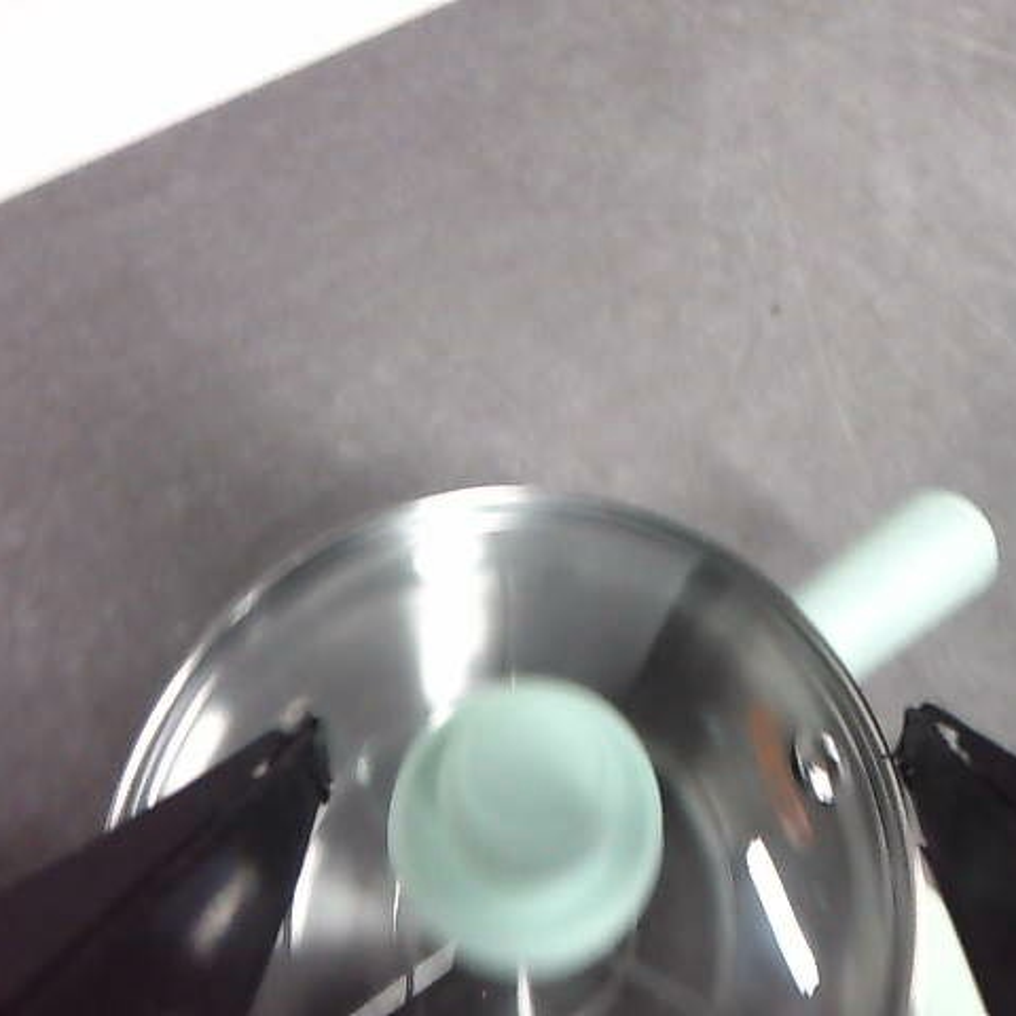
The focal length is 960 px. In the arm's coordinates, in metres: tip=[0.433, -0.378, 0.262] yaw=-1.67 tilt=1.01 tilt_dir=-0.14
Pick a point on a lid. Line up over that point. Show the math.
Lid: at (777, 856)
Spot straight below the gripper: (605, 862)
Offset right in the picture ~ 0.039 m
Offset up in the picture ~ 0.016 m
Picture right, in the arm's axes = (cos(yaw), sin(yaw)) = (cos(-1.67), sin(-1.67)) = (-0.099, -0.995)
Picture up, in the arm's axes = (-sin(yaw), cos(yaw)) = (0.995, -0.099)
Move = offset right * picture right + offset up * picture up = 0.039 * (-0.099, -0.995) + 0.016 * (0.995, -0.099) = (0.012, -0.040) m
Target = tip + move = (0.433, -0.378) + (0.012, -0.040) = (0.445, -0.418) m
Distance to move = sqrt(0.012**2 + (-0.040)**2) = 0.042 m
Lined up before moving (within 0.02 m)? 0.042 >= 0.02, so no
